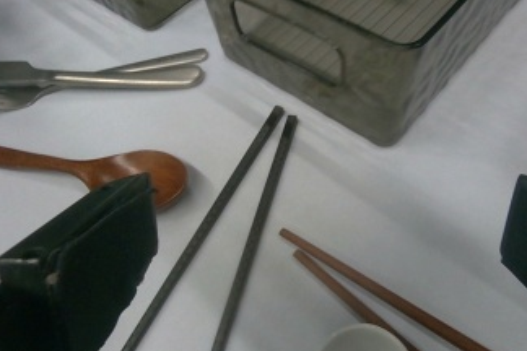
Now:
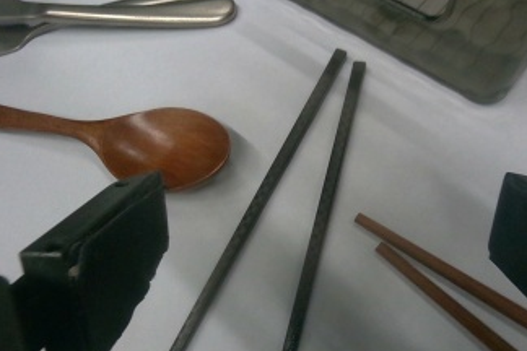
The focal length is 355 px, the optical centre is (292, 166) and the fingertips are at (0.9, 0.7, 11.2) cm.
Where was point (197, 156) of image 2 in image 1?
[163, 187]
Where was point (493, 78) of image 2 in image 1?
[388, 127]
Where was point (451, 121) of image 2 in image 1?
[358, 159]
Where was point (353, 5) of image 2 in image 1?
[290, 73]
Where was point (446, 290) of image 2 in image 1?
[342, 283]
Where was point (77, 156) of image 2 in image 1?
[70, 188]
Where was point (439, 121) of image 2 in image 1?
[350, 159]
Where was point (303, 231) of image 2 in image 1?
[240, 243]
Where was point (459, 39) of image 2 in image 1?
[362, 99]
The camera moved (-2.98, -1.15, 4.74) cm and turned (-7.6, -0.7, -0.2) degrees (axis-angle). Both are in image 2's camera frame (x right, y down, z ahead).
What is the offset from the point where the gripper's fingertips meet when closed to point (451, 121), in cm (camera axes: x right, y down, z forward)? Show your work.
In image 1: (358, 159)
Lens distortion: small
Without the rotation = (358, 159) rotated by (7.6, 0.7, 0.2) degrees = (363, 112)
Parallax in x = 363 - 451 = -88 px
Pixels from centre = 363 - 292 = 71 px
Depth = (focal length · move right - pixels from centre · move ahead) / parallax = (355 · (-2.98) - 71 · 4.74) / (-88) = (-1057.9 - 336.54) / (-88) = -1394.44 / (-88) = 15.8 cm
Right of the camera = (x - centre x) · depth / focal length = (451 - 292) · 15.8 / 355 = 7.1 cm
Down from the camera = (y - centre y) · depth / focal length = (121 - 166) · 15.8 / 355 = -2.0 cm
Offset = (right, down, depth) - fingertips = (7.1, -2.0, 15.8) - (0.9, 0.7, 11.2) = (6.2, -2.7, 4.6) cm
Between the fingers? no
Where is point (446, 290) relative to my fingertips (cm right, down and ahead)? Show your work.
In image 1: (342, 283)
Lens distortion: small
Without the rotation = (342, 283) rotated by (7.6, 0.7, 0.2) degrees = (344, 233)
Parallax in x = 344 - 446 = -102 px
Pixels from centre = 344 - 292 = 52 px
Depth = (focal length · move right - pixels from centre · move ahead) / parallax = (355 · (-2.98) - 52 · 4.74) / (-102) = (-1057.9 - 246.48) / (-102) = -1304.38 / (-102) = 12.8 cm
Right of the camera = (x - centre x) · depth / focal length = (446 - 292) · 12.8 / 355 = 5.6 cm
Down from the camera = (y - centre y) · depth / focal length = (290 - 166) · 12.8 / 355 = 4.5 cm
Offset = (right, down, depth) - fingertips = (5.6, 4.5, 12.8) - (0.9, 0.7, 11.2) = (4.7, 3.8, 1.6) cm
Between the fingers? no
